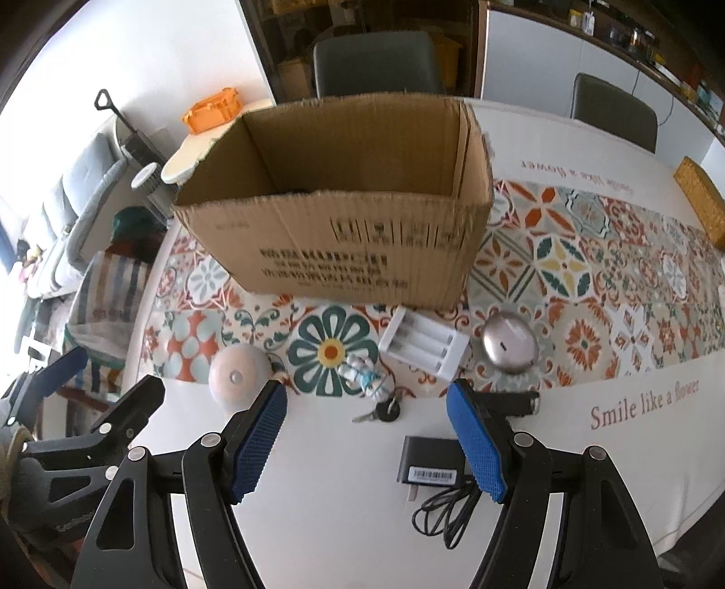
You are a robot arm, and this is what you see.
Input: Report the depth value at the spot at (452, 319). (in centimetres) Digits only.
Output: 26.6
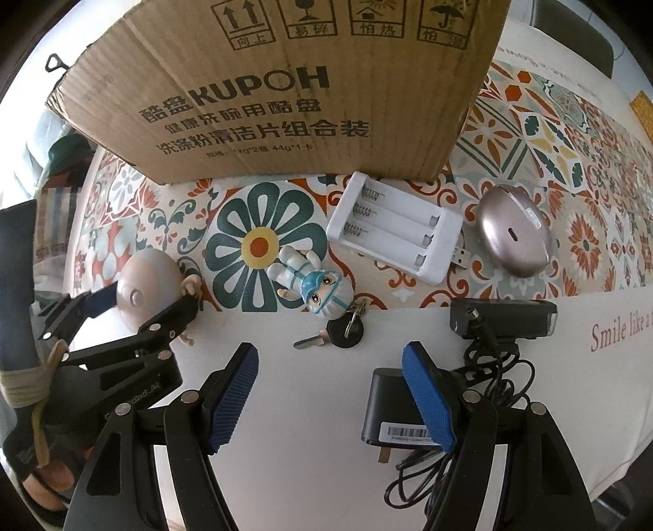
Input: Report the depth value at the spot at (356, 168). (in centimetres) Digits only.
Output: 14.7
